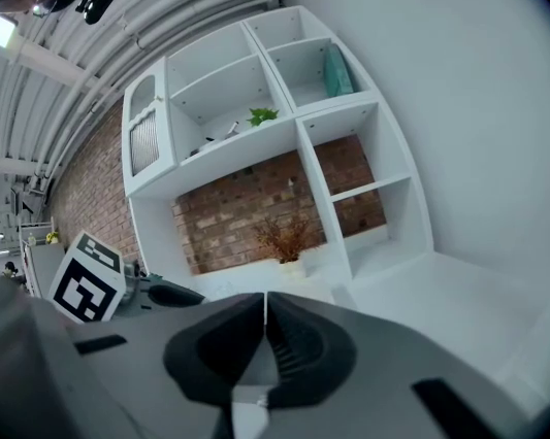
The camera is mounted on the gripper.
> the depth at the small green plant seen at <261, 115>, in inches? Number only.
18.1
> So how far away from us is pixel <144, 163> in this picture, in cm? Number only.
46.0
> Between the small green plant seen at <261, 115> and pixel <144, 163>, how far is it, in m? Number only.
0.472
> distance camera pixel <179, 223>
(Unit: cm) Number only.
79.4
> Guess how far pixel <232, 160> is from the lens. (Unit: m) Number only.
0.550
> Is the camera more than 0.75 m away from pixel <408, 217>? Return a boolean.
false
